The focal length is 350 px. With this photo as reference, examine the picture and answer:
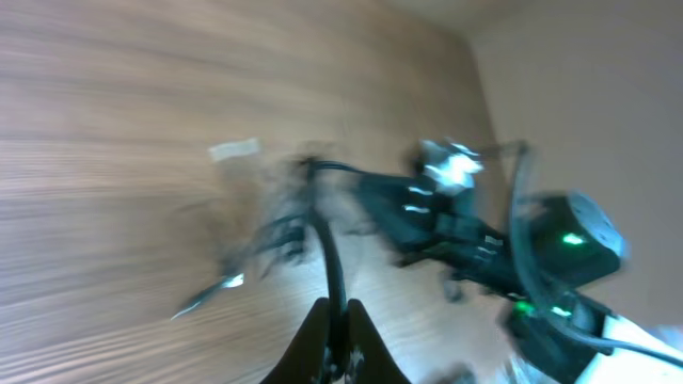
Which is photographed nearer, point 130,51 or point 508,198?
point 130,51

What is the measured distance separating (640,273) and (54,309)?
981 millimetres

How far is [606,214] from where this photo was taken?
0.77m

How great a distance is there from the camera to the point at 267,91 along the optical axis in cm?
46.3

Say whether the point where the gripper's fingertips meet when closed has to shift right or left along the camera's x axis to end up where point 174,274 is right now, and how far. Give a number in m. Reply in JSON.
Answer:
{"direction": "left", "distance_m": 0.164}

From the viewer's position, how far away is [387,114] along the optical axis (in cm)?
62.5

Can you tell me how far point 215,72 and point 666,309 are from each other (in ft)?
3.11

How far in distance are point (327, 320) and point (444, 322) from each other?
58.5cm

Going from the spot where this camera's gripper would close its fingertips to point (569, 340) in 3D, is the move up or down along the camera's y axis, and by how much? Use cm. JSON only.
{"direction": "down", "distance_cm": 9.2}

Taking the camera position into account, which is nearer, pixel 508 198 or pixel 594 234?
pixel 594 234

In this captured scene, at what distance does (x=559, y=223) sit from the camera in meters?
0.28

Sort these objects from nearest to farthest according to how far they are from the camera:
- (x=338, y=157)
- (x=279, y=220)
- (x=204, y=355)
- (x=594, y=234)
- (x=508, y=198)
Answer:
(x=594, y=234)
(x=204, y=355)
(x=279, y=220)
(x=338, y=157)
(x=508, y=198)

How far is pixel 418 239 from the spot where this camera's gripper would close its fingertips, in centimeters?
20.8

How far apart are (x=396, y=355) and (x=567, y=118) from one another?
2.268 ft

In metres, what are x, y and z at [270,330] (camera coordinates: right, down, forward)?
(-0.081, 0.155, 0.391)

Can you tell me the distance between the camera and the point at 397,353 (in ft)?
1.68

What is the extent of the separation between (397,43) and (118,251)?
2.015 feet

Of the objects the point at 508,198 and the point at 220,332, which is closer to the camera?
the point at 220,332

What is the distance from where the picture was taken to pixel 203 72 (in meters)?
0.41

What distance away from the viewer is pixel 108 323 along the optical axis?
297mm

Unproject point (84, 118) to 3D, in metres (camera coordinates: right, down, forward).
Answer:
(-0.240, -0.069, 0.319)

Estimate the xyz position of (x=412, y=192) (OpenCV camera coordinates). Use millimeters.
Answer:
(63, -1, 309)

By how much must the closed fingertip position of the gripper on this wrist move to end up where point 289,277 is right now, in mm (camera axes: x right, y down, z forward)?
(-63, 69, 327)

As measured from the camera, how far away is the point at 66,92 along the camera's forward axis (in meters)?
0.32

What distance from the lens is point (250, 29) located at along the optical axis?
467 mm

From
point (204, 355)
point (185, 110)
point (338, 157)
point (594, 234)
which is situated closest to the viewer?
point (594, 234)

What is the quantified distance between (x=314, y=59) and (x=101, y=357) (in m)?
0.45
